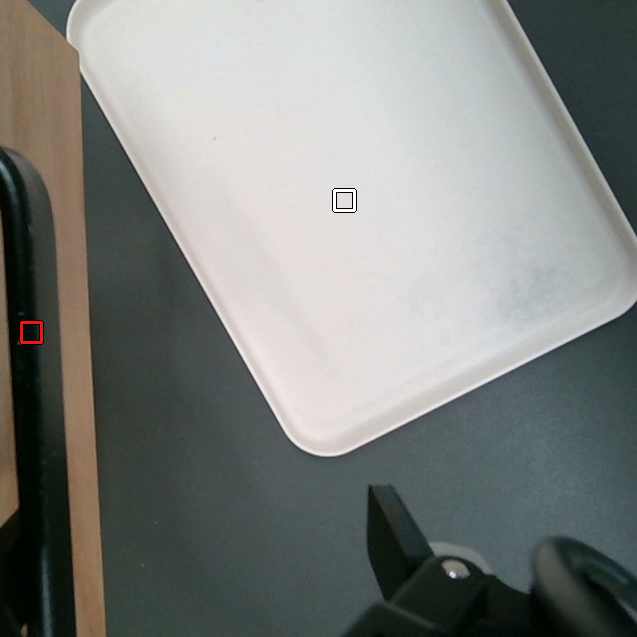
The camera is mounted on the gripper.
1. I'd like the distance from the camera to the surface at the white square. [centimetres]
around 36.0cm
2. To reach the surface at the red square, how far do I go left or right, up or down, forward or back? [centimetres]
left: 3.8cm, up: 5.5cm and back: 3.4cm
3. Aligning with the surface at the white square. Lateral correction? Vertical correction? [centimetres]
right: 7.9cm and up: 10.9cm
